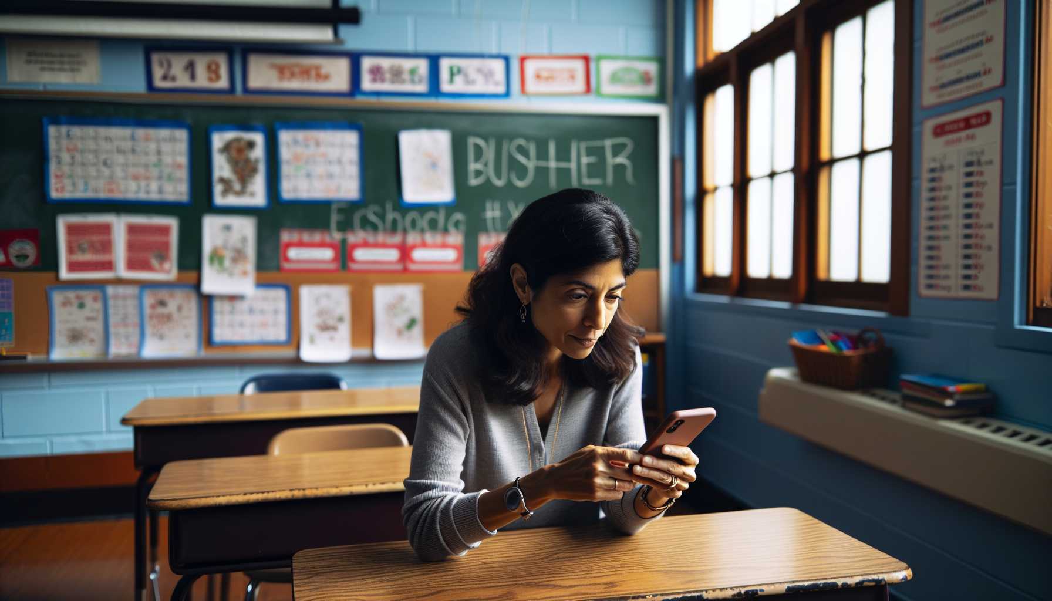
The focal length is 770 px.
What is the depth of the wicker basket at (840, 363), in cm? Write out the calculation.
Endpoints: (792, 357), (892, 355)
True size: about 31.2 cm
Size in pixels = sqrt((892 - 792)^2 + (357 - 355)^2) = 100 px
Depth = focal length * true size / size in pixels = 770 * 31.2 / 100 = 240.2 cm
